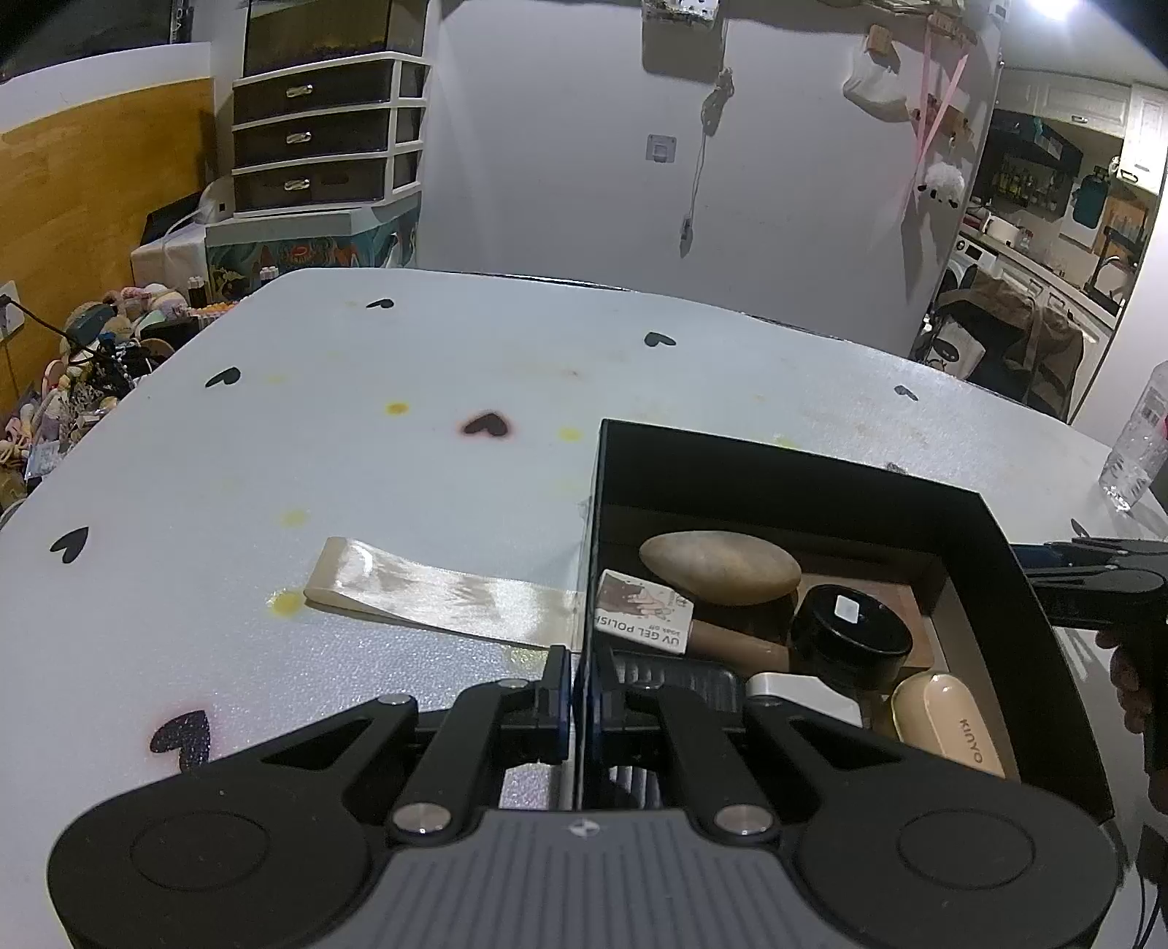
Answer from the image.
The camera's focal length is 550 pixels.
1. Imagine someone sliding the smooth stone @ (723,568) over to the black box @ (931,535). Right or left, in the image?
right
2. Is the smooth stone @ (723,568) too wide for a 2 in grip?
no
